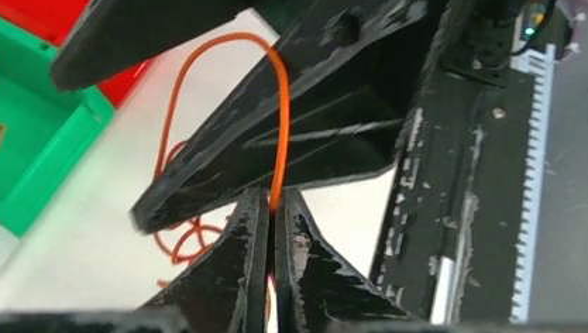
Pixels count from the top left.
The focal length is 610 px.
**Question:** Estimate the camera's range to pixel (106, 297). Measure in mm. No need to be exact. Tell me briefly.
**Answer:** By my estimate, pixel (106, 297) is 453 mm from the camera.

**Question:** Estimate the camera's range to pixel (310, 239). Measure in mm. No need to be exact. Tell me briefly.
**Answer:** By my estimate, pixel (310, 239) is 108 mm from the camera.

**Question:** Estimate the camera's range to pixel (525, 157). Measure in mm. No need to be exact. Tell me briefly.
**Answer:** By my estimate, pixel (525, 157) is 574 mm from the camera.

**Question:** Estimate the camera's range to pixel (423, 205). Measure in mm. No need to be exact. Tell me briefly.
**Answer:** By my estimate, pixel (423, 205) is 535 mm from the camera.

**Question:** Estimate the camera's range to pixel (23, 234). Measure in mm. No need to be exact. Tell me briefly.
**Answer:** By my estimate, pixel (23, 234) is 429 mm from the camera.

